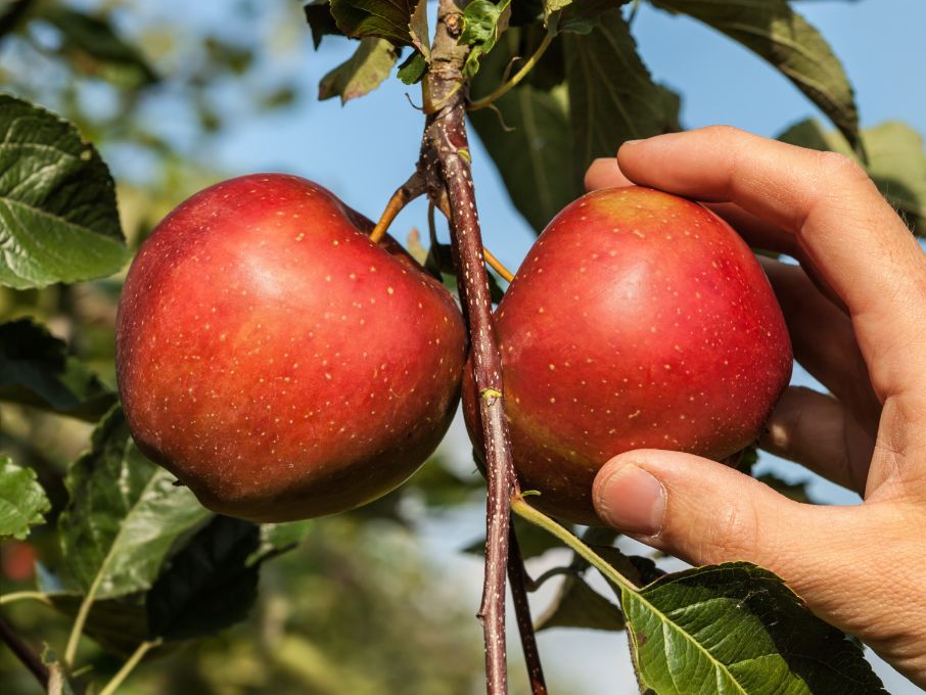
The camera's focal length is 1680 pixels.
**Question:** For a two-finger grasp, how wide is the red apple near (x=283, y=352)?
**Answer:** 7.1 cm

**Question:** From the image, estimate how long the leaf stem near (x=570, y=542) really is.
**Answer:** 3.0 cm

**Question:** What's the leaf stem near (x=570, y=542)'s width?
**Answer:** 0.2 cm

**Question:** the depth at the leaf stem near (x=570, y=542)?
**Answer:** 32.7 cm

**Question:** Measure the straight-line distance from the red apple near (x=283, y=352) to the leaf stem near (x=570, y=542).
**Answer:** 6.9 cm

